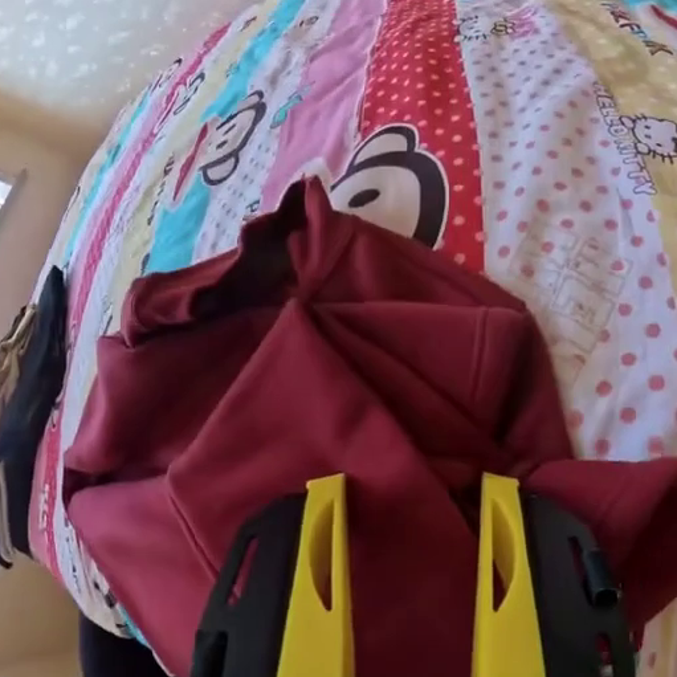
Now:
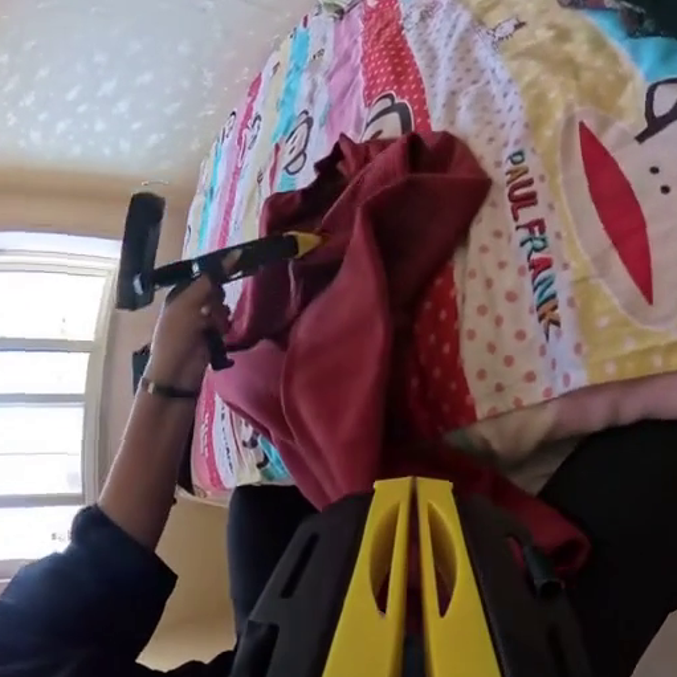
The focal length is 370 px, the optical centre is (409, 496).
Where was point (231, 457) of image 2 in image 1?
[77, 578]
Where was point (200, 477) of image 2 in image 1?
[40, 552]
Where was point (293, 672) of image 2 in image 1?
on the gripper
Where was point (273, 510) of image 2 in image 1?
[138, 664]
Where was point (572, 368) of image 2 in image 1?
out of view
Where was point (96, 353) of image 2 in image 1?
out of view
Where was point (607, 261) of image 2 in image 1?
out of view
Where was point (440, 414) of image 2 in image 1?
out of view
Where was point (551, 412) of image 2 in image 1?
out of view
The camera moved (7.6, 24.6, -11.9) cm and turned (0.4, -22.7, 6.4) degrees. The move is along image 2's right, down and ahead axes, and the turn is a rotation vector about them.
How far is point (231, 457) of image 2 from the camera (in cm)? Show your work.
Match in image 1: (77, 578)
Lens distortion: too large to triangulate
Depth ≈ 67.2 cm
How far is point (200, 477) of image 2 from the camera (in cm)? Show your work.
Match in image 1: (40, 552)
Lens distortion: too large to triangulate
Depth ≈ 87.7 cm
